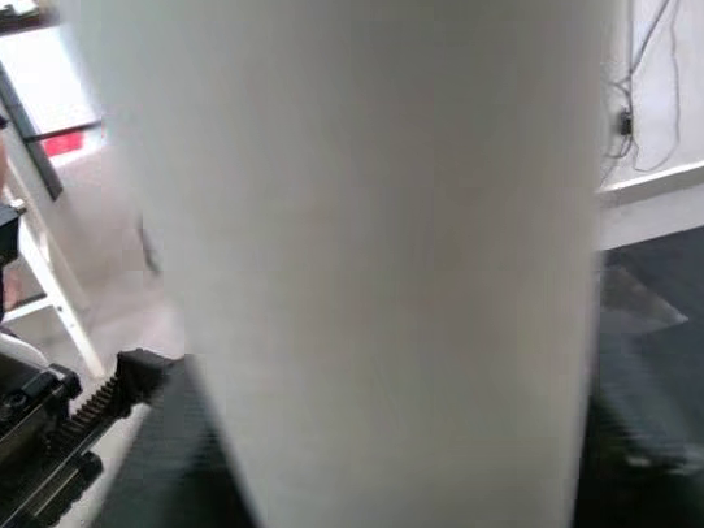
distance between the surface at column 38, row 364 and the surface at column 305, row 249:
20.0 cm.
farther one between the surface at column 555, row 291 and the surface at column 38, row 364:
The surface at column 38, row 364.
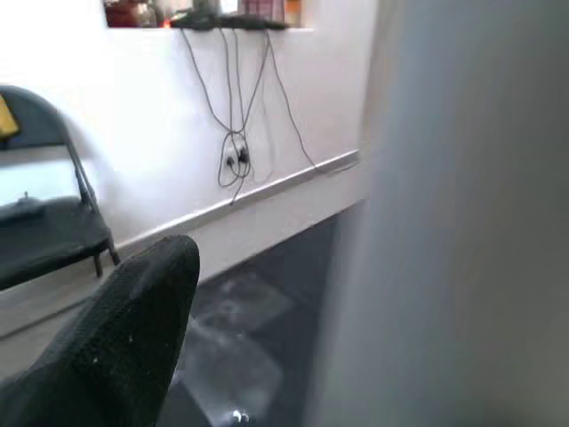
distance between the surface at column 123, row 299 and the surface at column 138, row 347:
1.0 cm.
farther one between the surface at column 223, row 318 and the surface at column 138, row 347:
The surface at column 223, row 318.
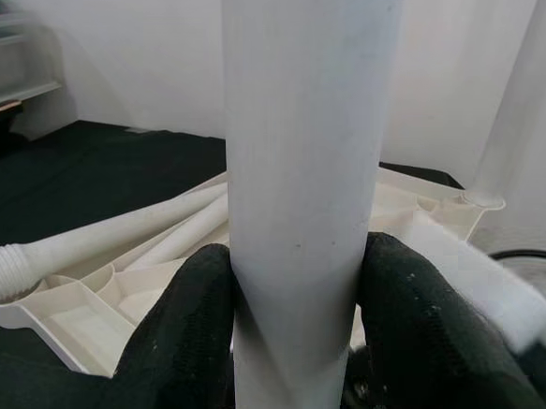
distance between the surface at column 333, row 255 and the surface at column 488, row 46:
59.8 cm.
farther one between the surface at column 455, row 341 and the surface at column 413, row 201:
The surface at column 413, row 201.
